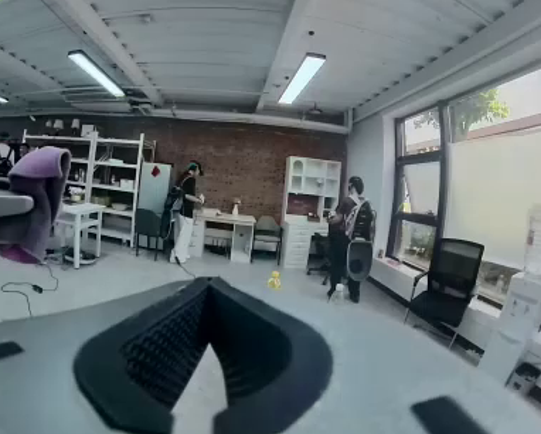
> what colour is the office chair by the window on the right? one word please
black
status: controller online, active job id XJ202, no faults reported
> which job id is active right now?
XJ202
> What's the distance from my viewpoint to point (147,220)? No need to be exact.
The camera is separated from point (147,220) by 2.8 metres.
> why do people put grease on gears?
it cuts down friction and wear so the gears run smoothly and last longer.
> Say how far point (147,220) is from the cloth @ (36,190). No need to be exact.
The Euclidean distance from point (147,220) to the cloth @ (36,190) measures 3.0 metres.
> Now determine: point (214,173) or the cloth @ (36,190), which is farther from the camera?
Between the cloth @ (36,190) and point (214,173), the one that lies farther from the camera is point (214,173).
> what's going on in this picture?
two people are standing in a bright workshop-style room with desks, shelves, chairs and big windows, seen from a camera with a dark gripper in front.
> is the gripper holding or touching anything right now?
no, nothing
